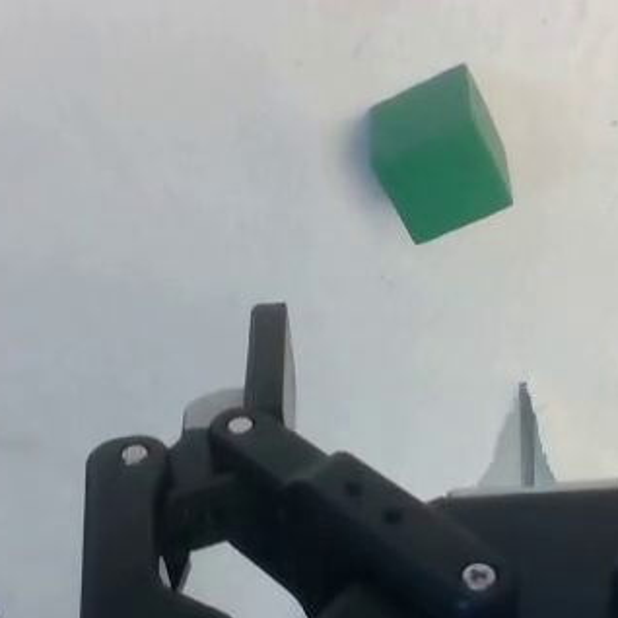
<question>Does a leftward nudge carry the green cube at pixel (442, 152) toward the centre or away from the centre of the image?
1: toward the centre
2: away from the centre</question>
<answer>1</answer>
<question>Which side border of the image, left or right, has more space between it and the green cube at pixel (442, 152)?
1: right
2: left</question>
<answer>2</answer>
